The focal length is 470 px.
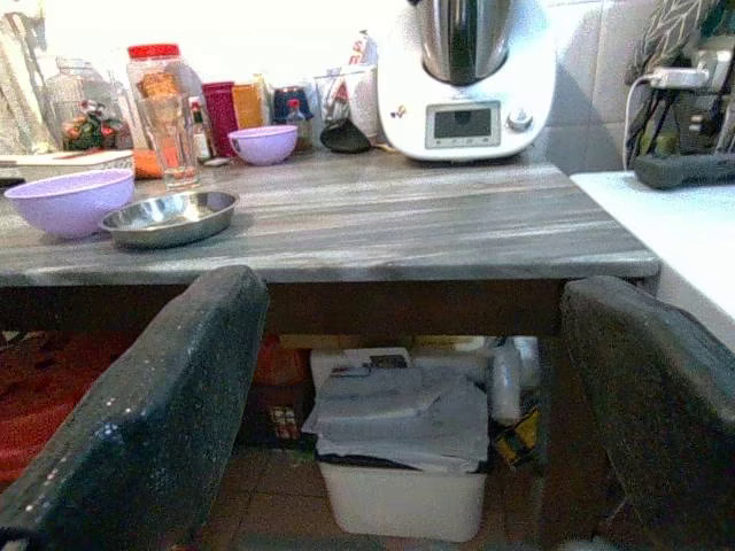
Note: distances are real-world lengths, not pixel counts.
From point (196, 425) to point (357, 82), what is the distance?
3.230ft

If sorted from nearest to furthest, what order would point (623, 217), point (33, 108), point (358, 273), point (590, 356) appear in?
point (590, 356) < point (358, 273) < point (623, 217) < point (33, 108)

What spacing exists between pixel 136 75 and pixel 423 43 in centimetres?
63.1

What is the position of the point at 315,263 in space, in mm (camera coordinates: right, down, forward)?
(-49, -5, 437)

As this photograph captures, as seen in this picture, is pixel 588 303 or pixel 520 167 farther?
pixel 520 167

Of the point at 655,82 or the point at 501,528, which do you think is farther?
the point at 501,528

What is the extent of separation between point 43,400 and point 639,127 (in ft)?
3.81

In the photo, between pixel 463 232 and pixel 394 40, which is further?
pixel 394 40

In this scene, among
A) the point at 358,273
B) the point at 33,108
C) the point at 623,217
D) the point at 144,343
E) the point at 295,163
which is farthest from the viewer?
the point at 33,108

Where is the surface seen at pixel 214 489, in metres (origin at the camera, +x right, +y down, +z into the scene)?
(-0.025, 0.036, 0.076)

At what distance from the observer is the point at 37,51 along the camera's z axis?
1118 millimetres

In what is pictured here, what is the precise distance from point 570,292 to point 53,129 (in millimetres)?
1405

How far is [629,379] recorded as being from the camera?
0.253 ft

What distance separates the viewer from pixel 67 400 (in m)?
0.73

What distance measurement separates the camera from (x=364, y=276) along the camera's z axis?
42.7 cm

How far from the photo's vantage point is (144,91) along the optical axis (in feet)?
3.27

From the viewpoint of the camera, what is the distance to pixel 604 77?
97.1 cm

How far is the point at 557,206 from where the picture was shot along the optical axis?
53.5cm

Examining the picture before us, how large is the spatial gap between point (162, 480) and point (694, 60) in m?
0.95

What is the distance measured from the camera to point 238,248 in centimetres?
49.2

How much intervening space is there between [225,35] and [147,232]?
0.74m

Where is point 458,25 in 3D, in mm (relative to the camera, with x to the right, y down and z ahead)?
(141, -378, 721)

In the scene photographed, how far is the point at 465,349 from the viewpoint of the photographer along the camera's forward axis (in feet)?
3.37
